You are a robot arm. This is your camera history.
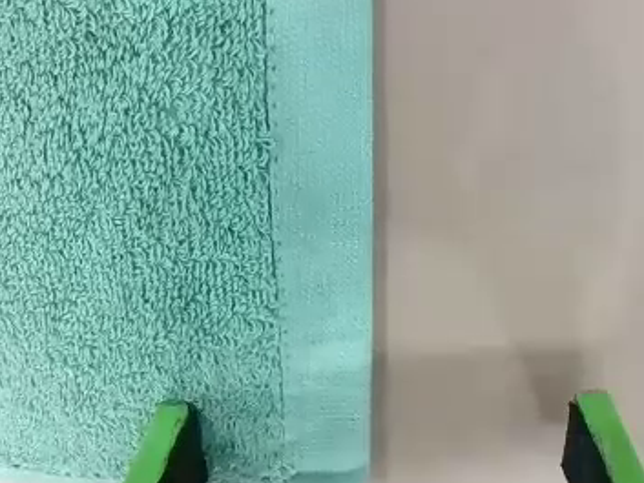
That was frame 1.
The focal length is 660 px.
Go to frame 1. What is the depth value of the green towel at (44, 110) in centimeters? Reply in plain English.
Maybe 12.5 cm.

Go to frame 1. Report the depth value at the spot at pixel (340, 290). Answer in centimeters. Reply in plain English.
Estimated at 13.5 cm.

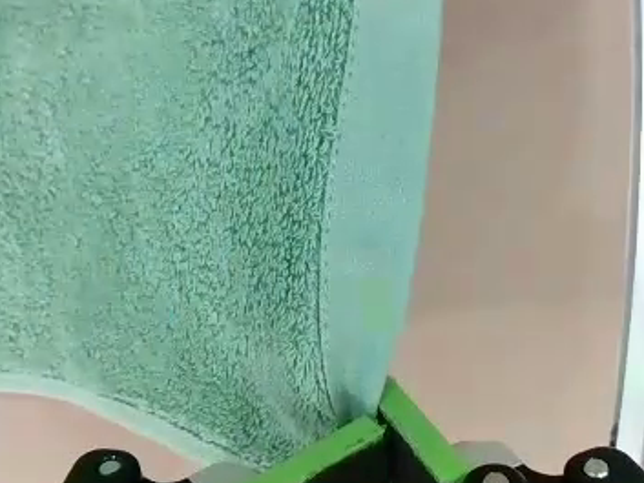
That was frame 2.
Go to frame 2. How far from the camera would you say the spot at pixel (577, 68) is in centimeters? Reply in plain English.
It's roughly 22.8 cm from the lens.

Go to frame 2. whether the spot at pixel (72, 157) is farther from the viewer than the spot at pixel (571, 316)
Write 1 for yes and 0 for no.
0

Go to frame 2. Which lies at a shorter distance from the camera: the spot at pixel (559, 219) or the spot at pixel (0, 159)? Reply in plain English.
The spot at pixel (0, 159), by the look of it.

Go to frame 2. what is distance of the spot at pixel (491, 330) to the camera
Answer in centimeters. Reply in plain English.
25.0 cm.

